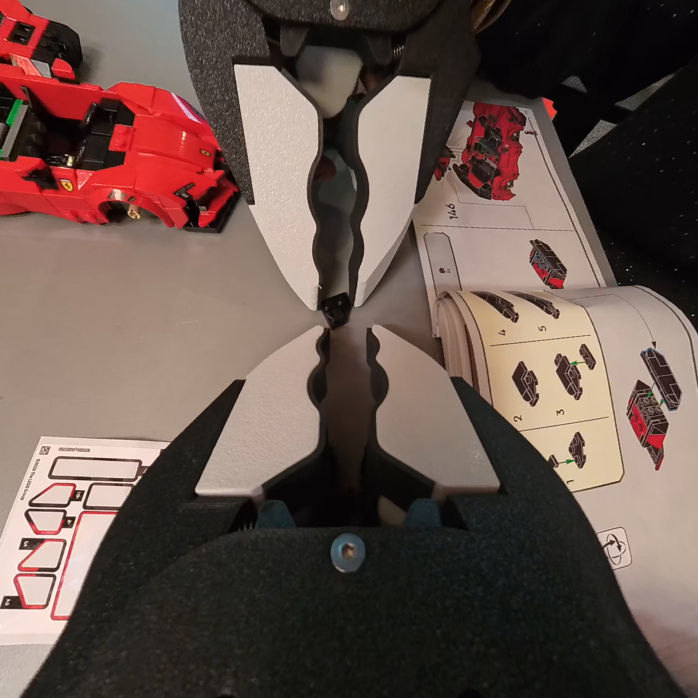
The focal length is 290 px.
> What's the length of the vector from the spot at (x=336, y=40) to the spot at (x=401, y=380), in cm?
11.8 centimeters
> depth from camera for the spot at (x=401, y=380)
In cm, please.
9.4 centimeters
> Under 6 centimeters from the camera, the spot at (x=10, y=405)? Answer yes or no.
No
